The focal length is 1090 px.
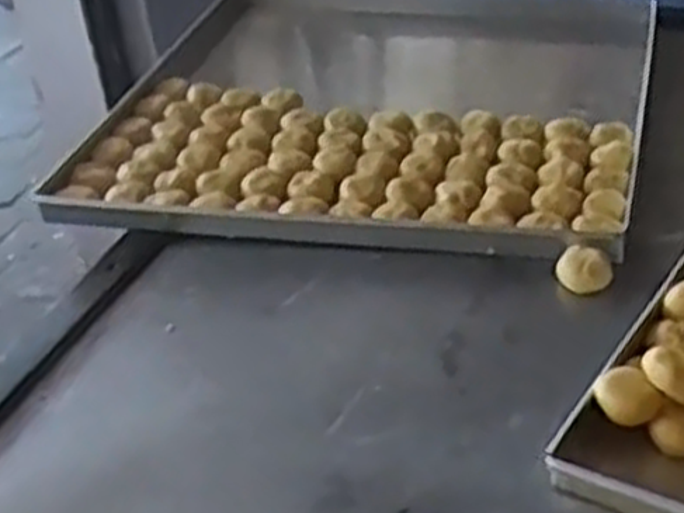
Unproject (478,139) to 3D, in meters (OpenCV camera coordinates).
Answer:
(0.120, -0.102, 0.958)

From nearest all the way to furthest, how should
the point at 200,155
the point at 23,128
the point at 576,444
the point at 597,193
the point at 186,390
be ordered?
1. the point at 576,444
2. the point at 186,390
3. the point at 597,193
4. the point at 200,155
5. the point at 23,128

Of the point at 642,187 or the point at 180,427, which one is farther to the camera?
the point at 642,187

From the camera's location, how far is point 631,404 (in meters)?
0.662

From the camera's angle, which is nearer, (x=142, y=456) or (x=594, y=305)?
(x=142, y=456)

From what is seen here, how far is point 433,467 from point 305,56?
3.110 ft

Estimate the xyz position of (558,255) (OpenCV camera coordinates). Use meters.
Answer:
(0.162, -0.001, 0.817)

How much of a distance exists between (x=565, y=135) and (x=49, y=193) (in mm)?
457

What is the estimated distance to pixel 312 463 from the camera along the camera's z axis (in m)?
0.679

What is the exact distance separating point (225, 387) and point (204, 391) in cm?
1.4

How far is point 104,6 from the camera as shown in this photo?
1.779 metres

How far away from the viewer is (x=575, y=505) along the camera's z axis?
2.114ft

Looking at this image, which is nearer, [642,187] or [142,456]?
[142,456]

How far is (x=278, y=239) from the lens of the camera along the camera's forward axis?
0.886 meters

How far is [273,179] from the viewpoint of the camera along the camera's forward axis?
0.938 m

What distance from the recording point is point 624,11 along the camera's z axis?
1185 mm

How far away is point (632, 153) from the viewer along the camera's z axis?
91.9cm

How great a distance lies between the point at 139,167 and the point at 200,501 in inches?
15.58

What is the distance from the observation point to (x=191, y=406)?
2.388 ft

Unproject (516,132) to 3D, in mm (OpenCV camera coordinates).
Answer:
(154, -109, 962)

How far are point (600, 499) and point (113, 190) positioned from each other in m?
0.512

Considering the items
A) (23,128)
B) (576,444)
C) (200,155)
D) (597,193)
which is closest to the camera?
(576,444)

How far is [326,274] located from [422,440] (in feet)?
0.633
